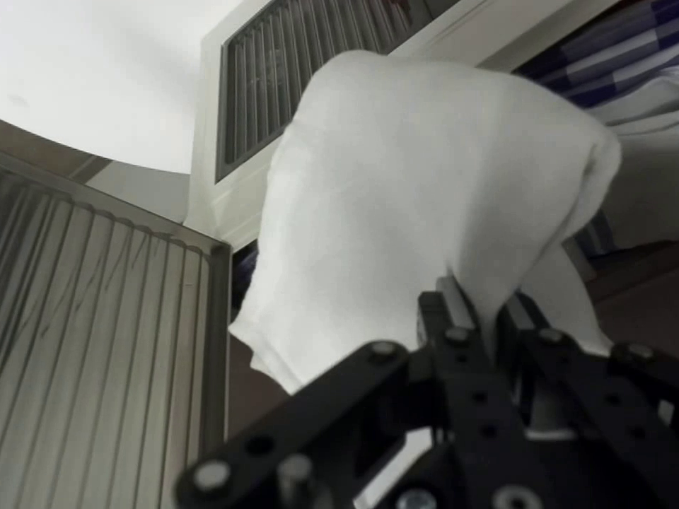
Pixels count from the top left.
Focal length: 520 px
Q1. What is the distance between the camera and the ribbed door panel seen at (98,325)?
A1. around 28.2 cm

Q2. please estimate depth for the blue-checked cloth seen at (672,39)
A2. around 24.4 cm

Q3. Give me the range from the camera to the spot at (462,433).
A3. around 8.7 cm

